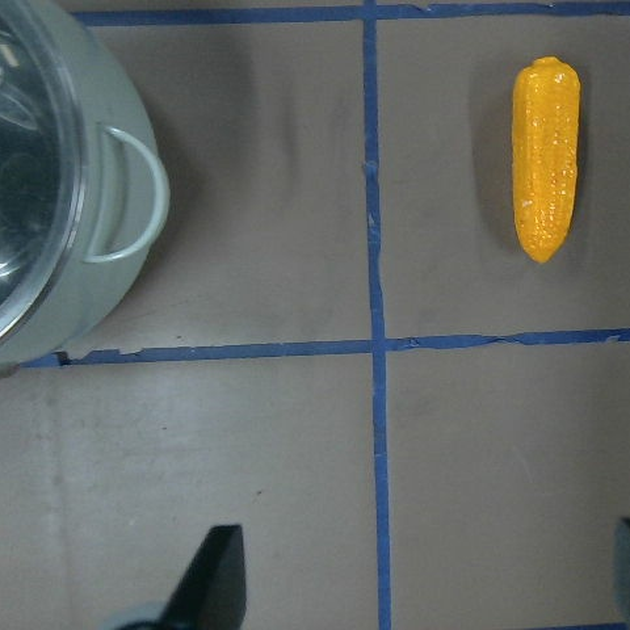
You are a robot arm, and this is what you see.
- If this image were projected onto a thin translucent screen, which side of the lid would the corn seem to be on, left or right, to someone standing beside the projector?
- right
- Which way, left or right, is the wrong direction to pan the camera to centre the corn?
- left
